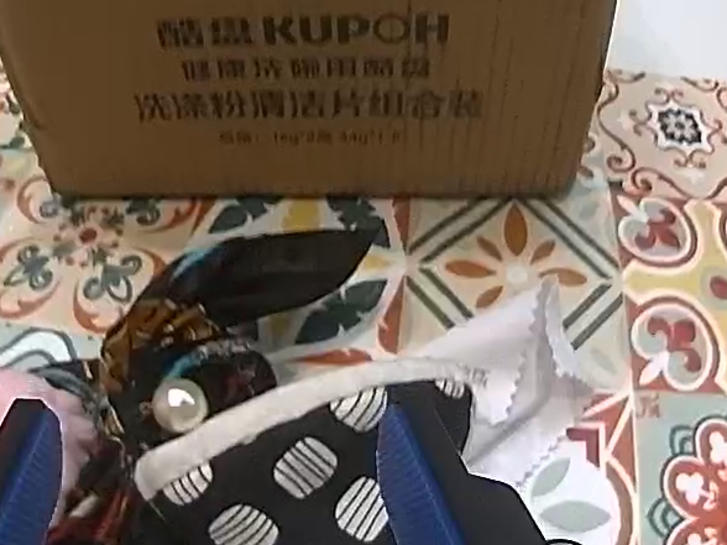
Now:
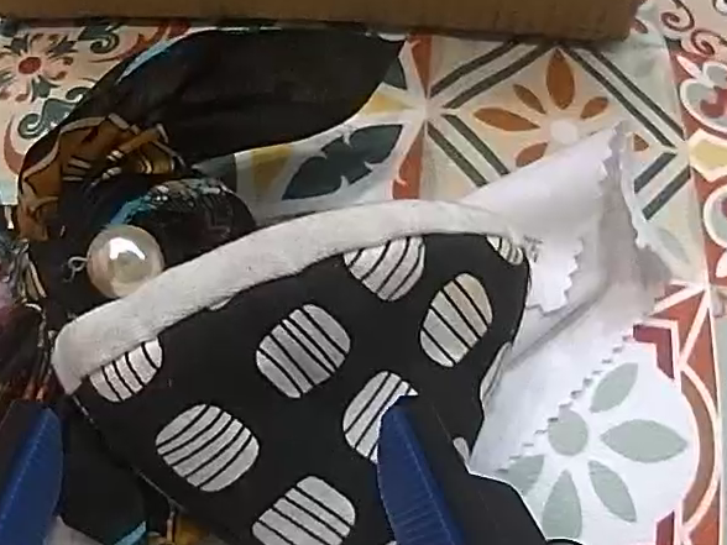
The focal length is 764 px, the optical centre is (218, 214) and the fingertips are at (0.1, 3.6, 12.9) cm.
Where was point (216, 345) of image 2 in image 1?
[247, 467]
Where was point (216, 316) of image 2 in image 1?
[247, 448]
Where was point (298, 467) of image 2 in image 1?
[305, 543]
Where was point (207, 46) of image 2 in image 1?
[234, 246]
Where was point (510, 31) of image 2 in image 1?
[474, 192]
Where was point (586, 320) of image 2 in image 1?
[527, 427]
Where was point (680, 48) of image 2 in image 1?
[621, 189]
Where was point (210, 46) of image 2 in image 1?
[237, 246]
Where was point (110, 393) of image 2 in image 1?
[177, 500]
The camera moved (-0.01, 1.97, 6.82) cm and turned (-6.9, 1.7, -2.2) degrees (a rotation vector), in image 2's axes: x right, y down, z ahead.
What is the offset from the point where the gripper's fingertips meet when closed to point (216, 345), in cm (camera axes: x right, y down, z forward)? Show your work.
Match in image 1: (247, 467)
Lens distortion: too large to triangulate
Depth ≈ 12.9 cm
Right of the camera = (x − centre x) × depth ÷ focal length = (216 − 218) × 12.9 ÷ 764 = 0.0 cm
Down from the camera = (y − centre y) × depth ÷ focal length = (345 − 214) × 12.9 ÷ 764 = 2.2 cm
Offset = (right, down, depth) − fingertips = (0.0, 2.2, 12.9) − (0.1, 3.6, 12.9) = (-0.1, -1.4, 0.0) cm
If I closed now, would that point be between the fingertips? maybe
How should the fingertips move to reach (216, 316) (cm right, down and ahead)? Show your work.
Match in image 1: (247, 448)
Lens distortion: too large to triangulate
Depth ≈ 12.9 cm
Right of the camera = (x − centre x) × depth ÷ focal length = (216 − 218) × 12.9 ÷ 764 = 0.0 cm
Down from the camera = (y − centre y) × depth ÷ focal length = (316 − 214) × 12.9 ÷ 764 = 1.7 cm
Offset = (right, down, depth) − fingertips = (0.0, 1.7, 12.9) − (0.1, 3.6, 12.9) = (-0.1, -1.9, 0.0) cm
If I closed now, would that point be between the fingertips? no
